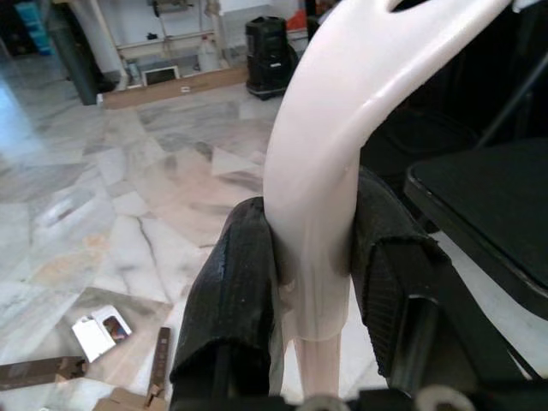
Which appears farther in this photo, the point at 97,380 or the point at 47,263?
the point at 47,263

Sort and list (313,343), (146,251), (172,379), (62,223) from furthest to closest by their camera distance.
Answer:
(62,223)
(146,251)
(313,343)
(172,379)

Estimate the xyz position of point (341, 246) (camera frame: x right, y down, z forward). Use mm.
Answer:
(15, 10, 77)

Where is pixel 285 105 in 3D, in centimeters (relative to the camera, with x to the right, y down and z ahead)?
(0.2, -1.7, 6.3)

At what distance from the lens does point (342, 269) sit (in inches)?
3.27

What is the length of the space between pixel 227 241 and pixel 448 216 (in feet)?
1.807

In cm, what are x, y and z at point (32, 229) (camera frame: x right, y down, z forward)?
(-94.1, 12.0, 133.9)

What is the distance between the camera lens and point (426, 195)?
0.586m

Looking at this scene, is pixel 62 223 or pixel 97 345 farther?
pixel 62 223

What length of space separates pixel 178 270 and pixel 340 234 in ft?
3.553

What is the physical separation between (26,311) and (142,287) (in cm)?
34.4

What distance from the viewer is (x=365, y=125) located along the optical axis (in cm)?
5.8

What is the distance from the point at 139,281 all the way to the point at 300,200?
1.115m

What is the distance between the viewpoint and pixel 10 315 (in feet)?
3.330

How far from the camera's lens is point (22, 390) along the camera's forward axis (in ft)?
2.719

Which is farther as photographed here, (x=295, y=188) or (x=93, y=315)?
(x=93, y=315)

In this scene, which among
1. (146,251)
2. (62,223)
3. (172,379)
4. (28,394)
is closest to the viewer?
(172,379)

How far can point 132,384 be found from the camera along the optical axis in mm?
813

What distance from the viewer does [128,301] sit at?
1008 mm

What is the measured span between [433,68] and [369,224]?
3.2cm

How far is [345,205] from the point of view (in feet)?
0.227

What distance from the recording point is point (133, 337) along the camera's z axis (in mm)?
911
